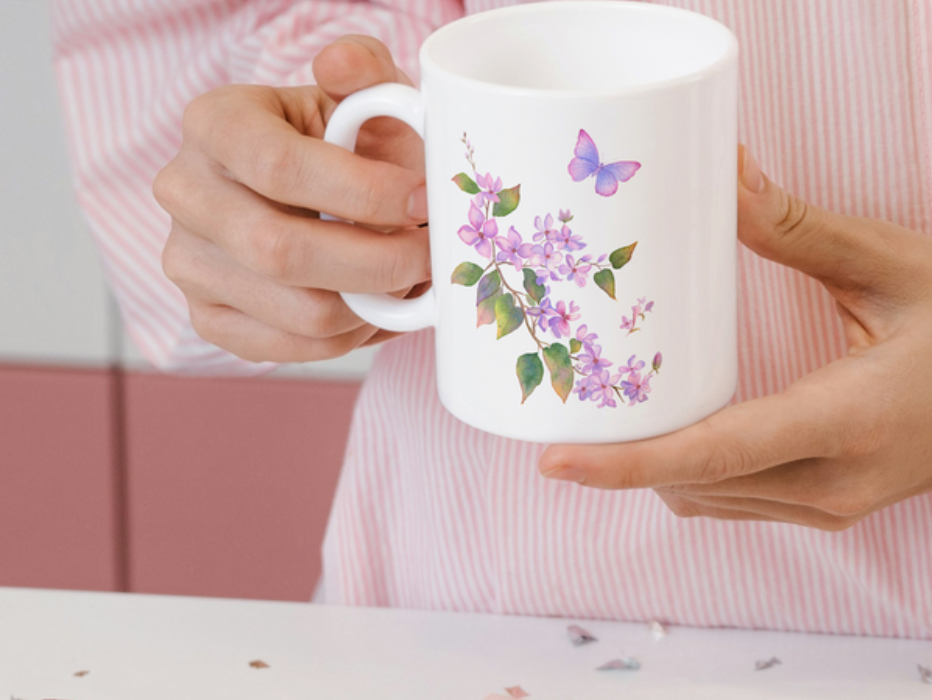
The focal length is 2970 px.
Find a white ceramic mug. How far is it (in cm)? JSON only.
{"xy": [571, 215], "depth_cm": 76.0}
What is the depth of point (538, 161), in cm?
75.4
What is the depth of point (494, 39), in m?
0.814
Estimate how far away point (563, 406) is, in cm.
79.1
